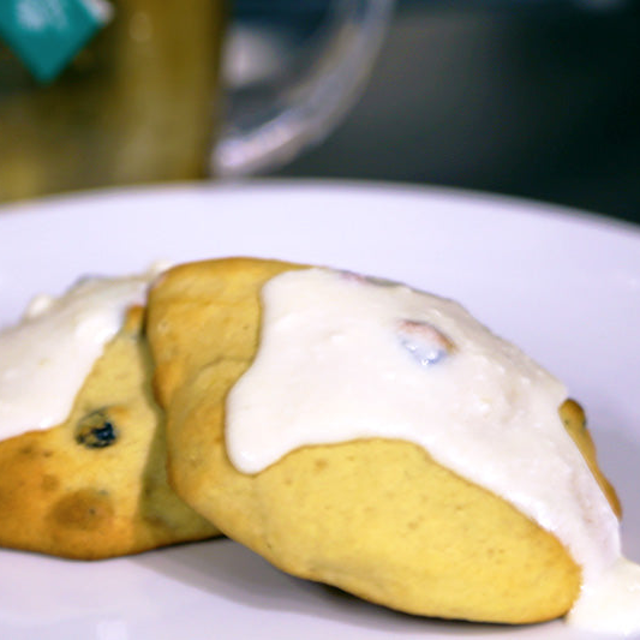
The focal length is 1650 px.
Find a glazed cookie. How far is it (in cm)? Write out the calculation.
Position in the image: (366, 442)
Edges: (150, 309), (597, 572)
Size in the image = √((597 − 150)² + (572 − 309)²) = 519 px
Real size ≈ 8.0 cm
Distance from the camera = focal length × real size ÷ size in the image = 1650 × 8.0 ÷ 519 = 25.4 cm
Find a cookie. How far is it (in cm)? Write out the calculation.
Position in the image: (345, 482)
Edges: (147, 330), (557, 615)
Size in the image = √((557 − 147)² + (615 − 330)²) = 499 px
Real size ≈ 7.7 cm
Distance from the camera = focal length × real size ÷ size in the image = 1650 × 7.7 ÷ 499 = 25.5 cm
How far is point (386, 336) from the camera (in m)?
0.267
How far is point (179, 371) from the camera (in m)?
0.274
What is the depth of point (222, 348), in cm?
27.3
